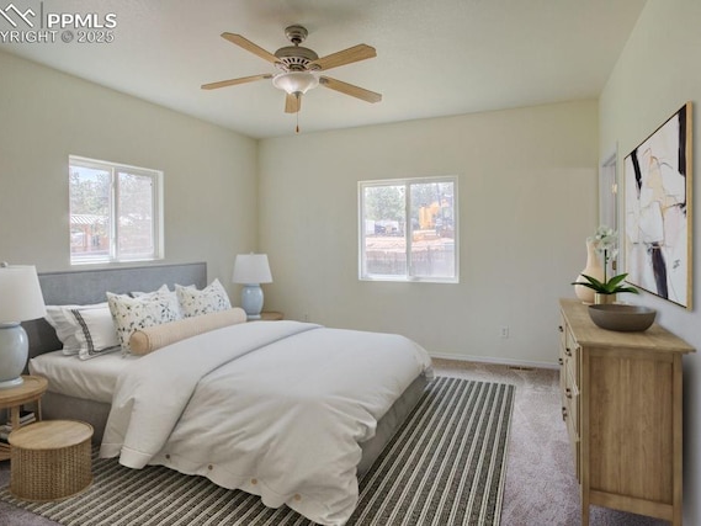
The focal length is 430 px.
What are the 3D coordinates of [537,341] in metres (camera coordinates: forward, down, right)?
(4.48, 0.82, 1.96)

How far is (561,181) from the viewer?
4.35 meters

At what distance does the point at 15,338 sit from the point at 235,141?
3422 mm

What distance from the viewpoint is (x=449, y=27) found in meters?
2.77

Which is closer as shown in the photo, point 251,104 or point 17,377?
point 17,377

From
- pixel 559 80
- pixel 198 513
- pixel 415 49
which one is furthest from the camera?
pixel 559 80

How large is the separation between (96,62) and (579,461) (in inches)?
161

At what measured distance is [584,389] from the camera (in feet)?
6.20

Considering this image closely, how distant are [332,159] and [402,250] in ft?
4.73

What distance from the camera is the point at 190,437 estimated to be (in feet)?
7.83

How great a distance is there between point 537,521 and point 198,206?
167 inches

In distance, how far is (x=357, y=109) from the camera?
4483mm

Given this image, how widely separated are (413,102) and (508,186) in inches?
52.7

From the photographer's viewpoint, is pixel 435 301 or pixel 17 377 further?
pixel 435 301

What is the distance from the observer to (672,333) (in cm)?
200

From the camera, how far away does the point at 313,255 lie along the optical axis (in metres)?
5.54

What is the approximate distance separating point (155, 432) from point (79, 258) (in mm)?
2032

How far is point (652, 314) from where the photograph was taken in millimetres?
1991

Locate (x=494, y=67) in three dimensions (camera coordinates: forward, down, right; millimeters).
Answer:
(3405, -1555, 1146)

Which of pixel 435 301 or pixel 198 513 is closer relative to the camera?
pixel 198 513

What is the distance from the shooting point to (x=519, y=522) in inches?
80.0

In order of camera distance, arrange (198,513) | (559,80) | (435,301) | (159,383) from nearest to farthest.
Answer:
(198,513)
(159,383)
(559,80)
(435,301)

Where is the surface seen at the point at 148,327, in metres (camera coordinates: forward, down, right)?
(3.19, 0.47, -1.48)
